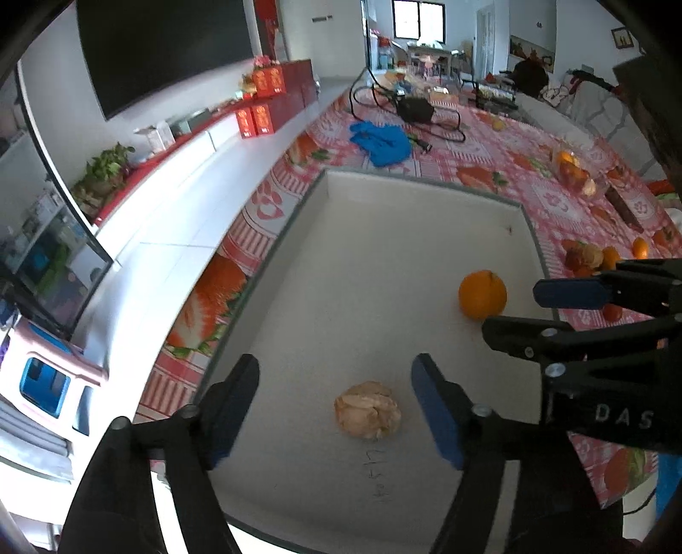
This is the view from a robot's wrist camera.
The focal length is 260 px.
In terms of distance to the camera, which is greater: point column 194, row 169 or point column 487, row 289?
Point column 194, row 169.

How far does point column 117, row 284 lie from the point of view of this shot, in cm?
Approximately 100.3 centimeters.

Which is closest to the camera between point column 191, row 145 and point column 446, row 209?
Point column 446, row 209.

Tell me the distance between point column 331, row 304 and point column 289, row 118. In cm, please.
Approximately 248.2 centimeters.

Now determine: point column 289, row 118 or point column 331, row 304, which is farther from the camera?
Point column 289, row 118.

